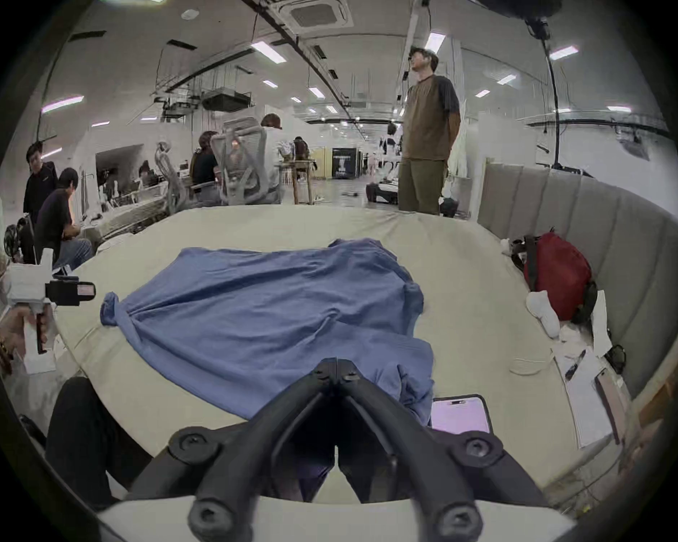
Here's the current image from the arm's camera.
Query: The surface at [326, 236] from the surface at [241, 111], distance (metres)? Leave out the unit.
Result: 7.794
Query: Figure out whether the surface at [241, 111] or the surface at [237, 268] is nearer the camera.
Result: surface at [237, 268]
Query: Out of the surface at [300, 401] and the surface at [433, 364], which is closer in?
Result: surface at [300, 401]
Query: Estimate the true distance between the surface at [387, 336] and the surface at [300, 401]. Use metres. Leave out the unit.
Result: 0.246
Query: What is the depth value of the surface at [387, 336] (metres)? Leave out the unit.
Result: 0.294
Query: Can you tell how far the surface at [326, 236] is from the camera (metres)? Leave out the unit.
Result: 0.660
